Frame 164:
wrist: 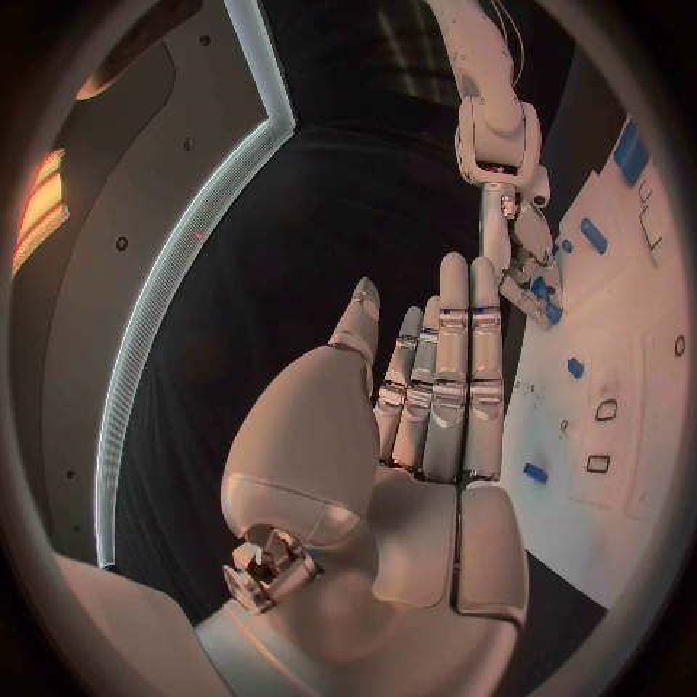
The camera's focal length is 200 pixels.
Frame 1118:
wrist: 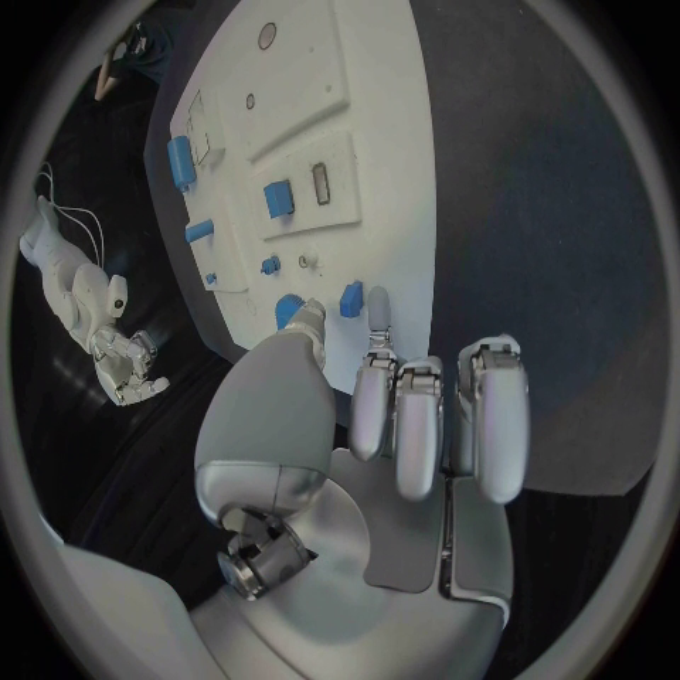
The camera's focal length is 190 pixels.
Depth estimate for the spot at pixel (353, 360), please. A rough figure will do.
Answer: 20 cm
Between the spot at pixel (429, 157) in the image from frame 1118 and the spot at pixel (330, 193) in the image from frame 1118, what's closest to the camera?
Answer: The spot at pixel (429, 157) in the image from frame 1118
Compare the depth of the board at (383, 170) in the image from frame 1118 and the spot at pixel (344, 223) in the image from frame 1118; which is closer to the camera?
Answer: The board at (383, 170) in the image from frame 1118
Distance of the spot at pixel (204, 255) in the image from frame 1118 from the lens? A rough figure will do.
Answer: 24 cm
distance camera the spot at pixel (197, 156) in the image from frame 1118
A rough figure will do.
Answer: 14 cm
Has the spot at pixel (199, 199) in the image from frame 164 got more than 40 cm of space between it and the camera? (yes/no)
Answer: Yes
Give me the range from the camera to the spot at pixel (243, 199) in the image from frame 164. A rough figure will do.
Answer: 103 cm
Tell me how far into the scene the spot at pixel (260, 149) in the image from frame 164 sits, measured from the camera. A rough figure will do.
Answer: 107 cm
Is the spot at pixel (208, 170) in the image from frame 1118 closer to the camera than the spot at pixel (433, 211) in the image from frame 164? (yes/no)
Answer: Yes
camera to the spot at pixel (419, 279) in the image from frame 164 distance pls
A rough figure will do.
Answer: 64 cm
